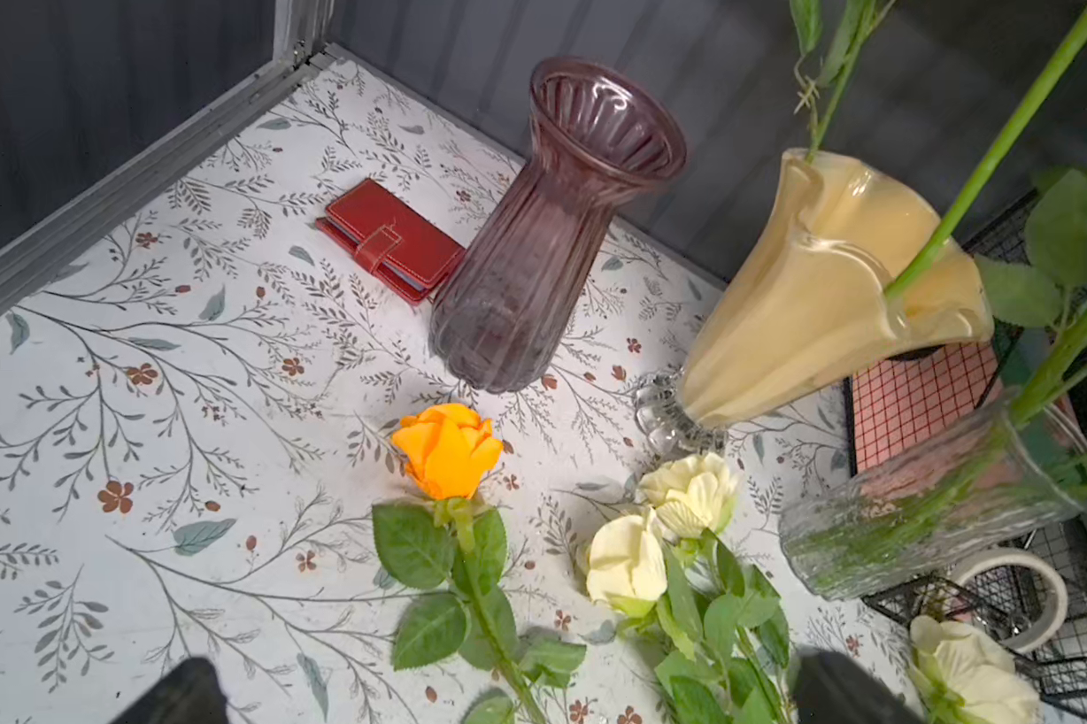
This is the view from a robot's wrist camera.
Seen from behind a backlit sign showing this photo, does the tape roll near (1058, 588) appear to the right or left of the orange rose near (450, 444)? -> Left
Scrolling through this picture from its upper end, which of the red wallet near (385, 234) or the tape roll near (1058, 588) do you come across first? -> The red wallet
